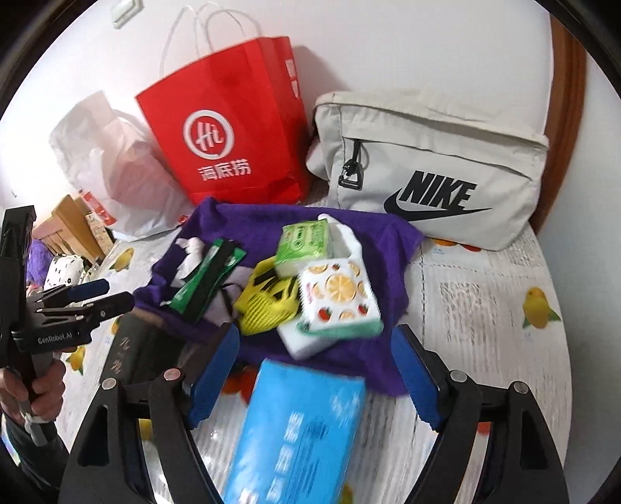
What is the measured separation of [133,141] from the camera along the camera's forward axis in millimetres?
319

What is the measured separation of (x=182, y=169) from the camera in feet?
1.122

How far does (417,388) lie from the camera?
0.253 feet

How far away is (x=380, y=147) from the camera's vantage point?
0.820 ft

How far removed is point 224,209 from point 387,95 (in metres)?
0.298

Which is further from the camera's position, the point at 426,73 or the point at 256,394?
the point at 426,73

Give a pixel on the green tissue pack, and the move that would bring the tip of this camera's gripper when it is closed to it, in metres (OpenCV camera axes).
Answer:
[302, 244], offset (-0.013, -0.055, 0.101)

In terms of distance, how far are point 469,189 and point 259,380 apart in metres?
0.300

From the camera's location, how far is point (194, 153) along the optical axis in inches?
12.30

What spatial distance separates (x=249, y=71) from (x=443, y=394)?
336 mm

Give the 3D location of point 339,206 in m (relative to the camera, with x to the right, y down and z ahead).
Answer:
(0.033, -0.080, 0.327)

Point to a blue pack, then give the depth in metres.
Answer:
(298, 433), 0.143 metres

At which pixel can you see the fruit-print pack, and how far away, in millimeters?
[337, 296], 200 millimeters

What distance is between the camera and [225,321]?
0.263m

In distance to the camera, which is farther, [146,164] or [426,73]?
[146,164]

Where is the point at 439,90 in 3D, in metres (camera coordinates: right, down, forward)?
(0.204, -0.285, 0.275)

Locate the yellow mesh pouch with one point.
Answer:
[268,306]

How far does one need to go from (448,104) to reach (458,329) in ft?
0.915

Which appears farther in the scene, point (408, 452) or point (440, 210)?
point (440, 210)

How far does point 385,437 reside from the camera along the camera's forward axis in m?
0.174

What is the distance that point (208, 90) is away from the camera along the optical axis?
0.752 feet
